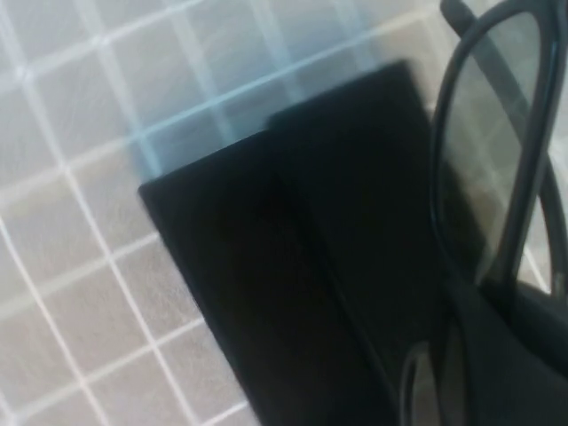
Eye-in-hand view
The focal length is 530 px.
The real-world distance between pixel column 118, row 168 and the case at column 293, row 267 is approximately 102 mm.
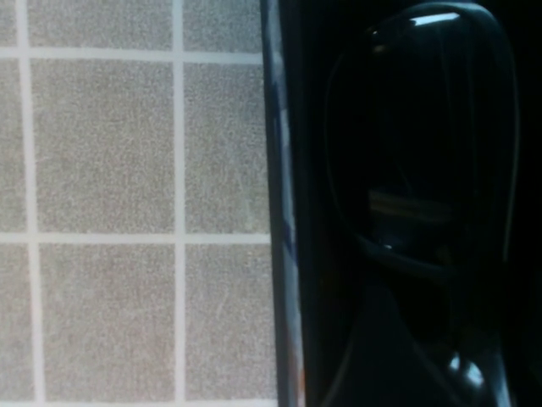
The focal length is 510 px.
The real-world distance between the textured cloth at column 111, row 144 and pixel column 25, row 284 is approximately 45 mm.
